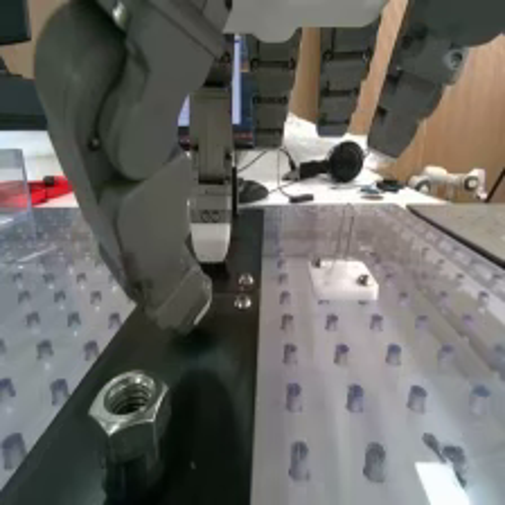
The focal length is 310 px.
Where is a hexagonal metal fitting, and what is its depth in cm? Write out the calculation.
Location: (134, 422)
Opposite edges: (99, 421), (170, 412)
Apparent size = sqrt((170 - 99)**2 + (421 - 412)**2) = 72 px
Real size ~ 1.8 cm
Distance from the camera = focal length * real size / apparent size = 310 * 1.8 / 72 = 7.8 cm
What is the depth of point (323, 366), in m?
0.138
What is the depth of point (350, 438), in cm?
10.7
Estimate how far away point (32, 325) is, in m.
0.170
